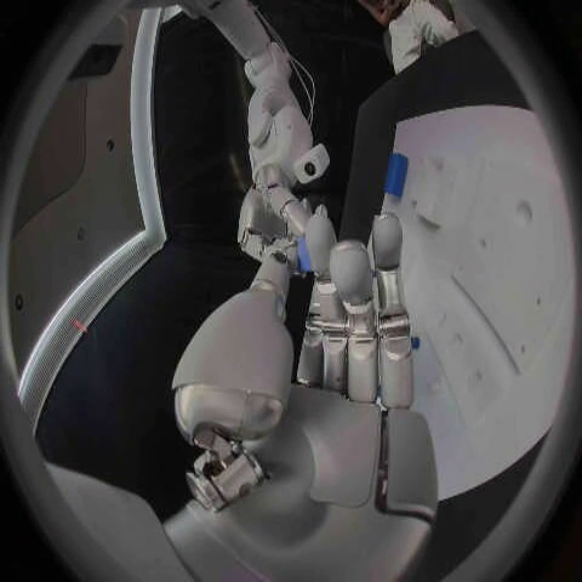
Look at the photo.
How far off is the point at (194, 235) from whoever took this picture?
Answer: 65.5 in.
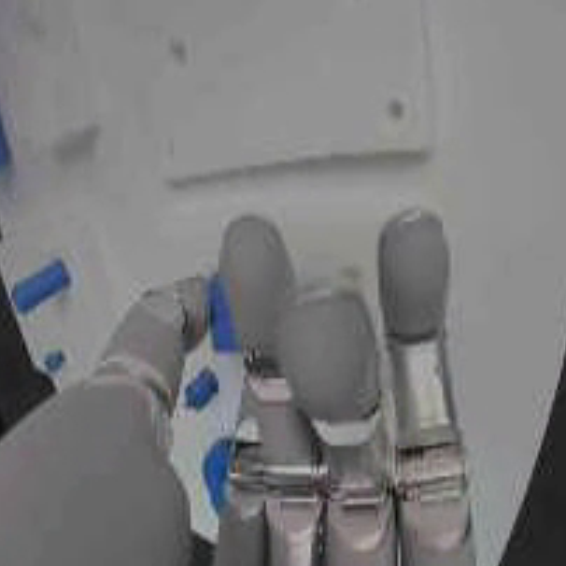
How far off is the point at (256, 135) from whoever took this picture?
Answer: 5.5 in.
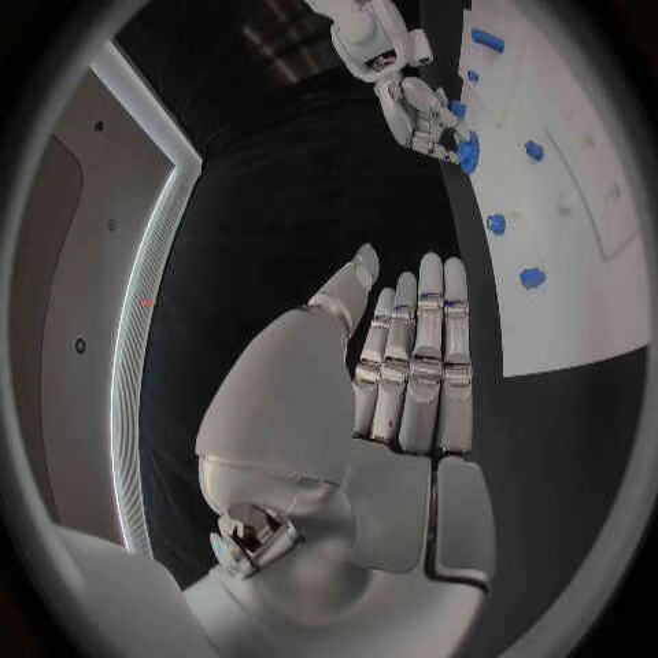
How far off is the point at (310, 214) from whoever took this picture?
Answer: 34.2 in.
